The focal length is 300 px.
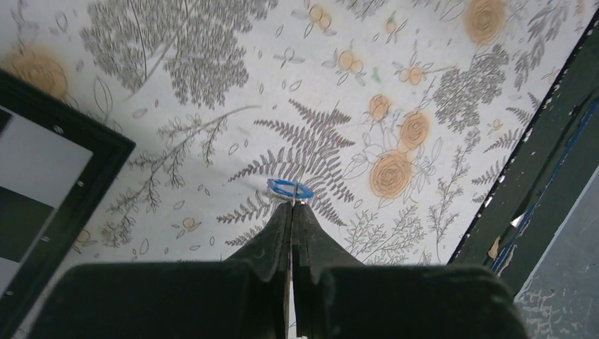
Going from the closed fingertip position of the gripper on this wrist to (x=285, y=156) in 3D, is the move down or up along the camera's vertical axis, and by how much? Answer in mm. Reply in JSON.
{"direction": "up", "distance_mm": 30}

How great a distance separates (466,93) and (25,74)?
0.301 metres

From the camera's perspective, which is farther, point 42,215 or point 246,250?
point 42,215

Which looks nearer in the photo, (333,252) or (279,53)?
(333,252)

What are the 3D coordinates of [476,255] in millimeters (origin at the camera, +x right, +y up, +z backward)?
(180, -85, -309)

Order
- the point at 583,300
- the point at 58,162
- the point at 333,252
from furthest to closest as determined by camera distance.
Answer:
the point at 583,300
the point at 58,162
the point at 333,252

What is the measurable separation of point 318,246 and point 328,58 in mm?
158

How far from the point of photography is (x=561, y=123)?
301 millimetres

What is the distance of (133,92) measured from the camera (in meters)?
0.176

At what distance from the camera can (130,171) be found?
0.186m

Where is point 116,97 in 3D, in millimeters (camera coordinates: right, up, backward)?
(-107, 44, -174)

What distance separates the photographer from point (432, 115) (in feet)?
0.815

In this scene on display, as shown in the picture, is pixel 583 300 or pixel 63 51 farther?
pixel 583 300

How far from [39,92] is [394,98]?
0.718 feet

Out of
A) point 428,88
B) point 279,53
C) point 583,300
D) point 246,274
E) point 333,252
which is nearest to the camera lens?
point 246,274

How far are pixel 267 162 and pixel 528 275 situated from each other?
0.334 metres

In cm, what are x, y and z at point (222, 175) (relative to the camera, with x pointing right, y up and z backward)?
(-5.3, -0.2, -20.5)

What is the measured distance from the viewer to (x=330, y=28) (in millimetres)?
204

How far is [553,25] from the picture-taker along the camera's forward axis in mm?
267

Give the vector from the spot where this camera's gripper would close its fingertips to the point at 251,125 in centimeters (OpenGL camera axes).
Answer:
(-3.1, 5.0, -5.4)

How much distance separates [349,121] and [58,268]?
0.214 meters

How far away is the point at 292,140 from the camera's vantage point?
21.5 cm

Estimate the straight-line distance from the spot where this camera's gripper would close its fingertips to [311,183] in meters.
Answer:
0.080

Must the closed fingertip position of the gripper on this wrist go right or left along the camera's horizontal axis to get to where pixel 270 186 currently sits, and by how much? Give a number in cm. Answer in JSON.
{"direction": "left", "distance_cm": 2.0}

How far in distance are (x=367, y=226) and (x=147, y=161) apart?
174 millimetres

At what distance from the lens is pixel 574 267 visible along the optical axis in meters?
0.370

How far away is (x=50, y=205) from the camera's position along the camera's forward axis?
0.159 meters
